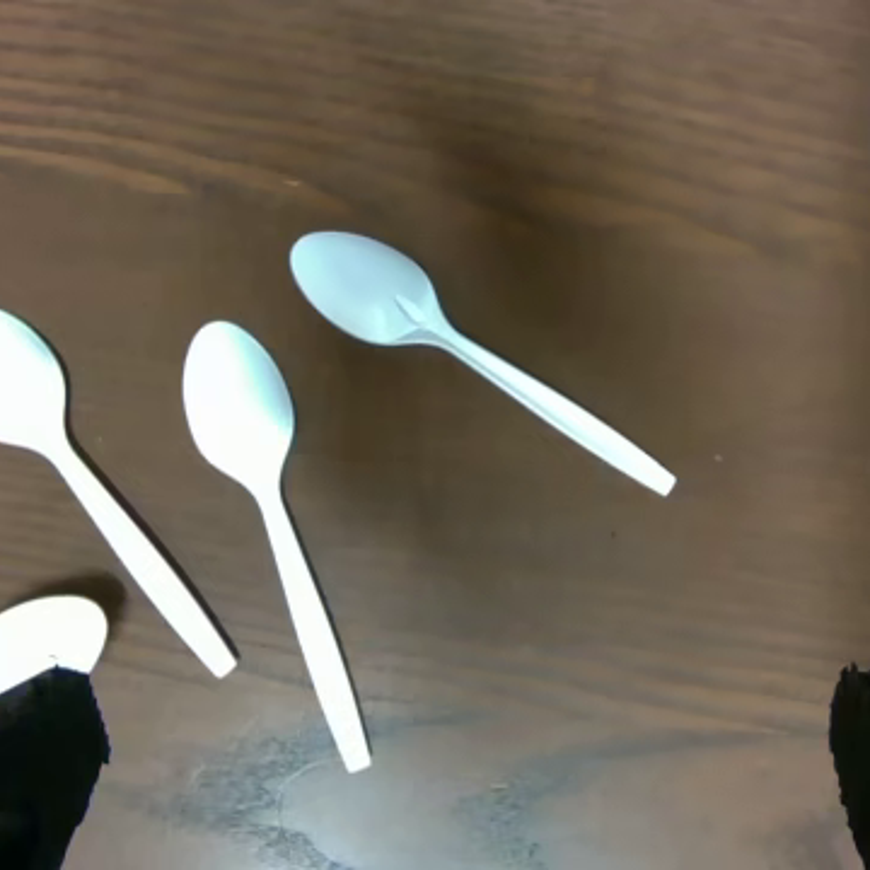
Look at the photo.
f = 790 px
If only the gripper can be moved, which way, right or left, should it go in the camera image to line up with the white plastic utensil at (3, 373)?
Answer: left
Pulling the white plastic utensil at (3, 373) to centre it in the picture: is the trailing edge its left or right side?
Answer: left
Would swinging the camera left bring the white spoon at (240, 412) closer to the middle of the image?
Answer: yes
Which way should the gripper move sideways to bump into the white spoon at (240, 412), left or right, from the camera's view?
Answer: left
